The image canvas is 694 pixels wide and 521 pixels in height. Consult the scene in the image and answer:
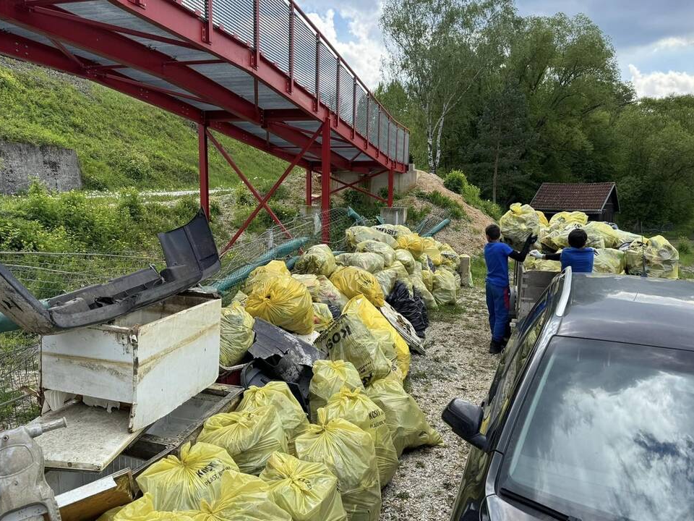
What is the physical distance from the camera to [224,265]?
256 inches

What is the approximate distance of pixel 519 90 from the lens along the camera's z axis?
29516 mm

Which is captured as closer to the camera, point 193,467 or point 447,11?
point 193,467

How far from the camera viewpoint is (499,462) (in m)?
1.79

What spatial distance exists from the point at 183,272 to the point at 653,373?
2.79m

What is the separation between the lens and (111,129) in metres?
24.7

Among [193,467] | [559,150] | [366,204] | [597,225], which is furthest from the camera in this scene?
[559,150]

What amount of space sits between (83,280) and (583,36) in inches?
1526

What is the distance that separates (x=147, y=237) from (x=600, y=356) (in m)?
10.9

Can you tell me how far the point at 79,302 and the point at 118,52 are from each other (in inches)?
156

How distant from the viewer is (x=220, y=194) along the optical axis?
16.1 metres

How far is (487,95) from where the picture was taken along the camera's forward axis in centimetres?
3047

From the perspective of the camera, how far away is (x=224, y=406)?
3.00 meters

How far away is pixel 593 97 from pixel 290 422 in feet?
130

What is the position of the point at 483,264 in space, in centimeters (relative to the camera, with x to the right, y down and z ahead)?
(381, 11, 1302)

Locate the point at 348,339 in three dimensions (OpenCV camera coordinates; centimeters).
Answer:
(2, 71, 425)

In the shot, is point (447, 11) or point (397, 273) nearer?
point (397, 273)

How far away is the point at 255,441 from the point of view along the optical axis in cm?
264

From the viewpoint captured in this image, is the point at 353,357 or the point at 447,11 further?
the point at 447,11

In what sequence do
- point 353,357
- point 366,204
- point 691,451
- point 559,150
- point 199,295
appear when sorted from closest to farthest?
point 691,451, point 199,295, point 353,357, point 366,204, point 559,150

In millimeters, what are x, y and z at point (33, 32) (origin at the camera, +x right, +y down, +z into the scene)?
(-3562, -2583, 5339)

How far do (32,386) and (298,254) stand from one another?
493 centimetres

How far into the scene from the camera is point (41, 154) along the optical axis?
1733 centimetres
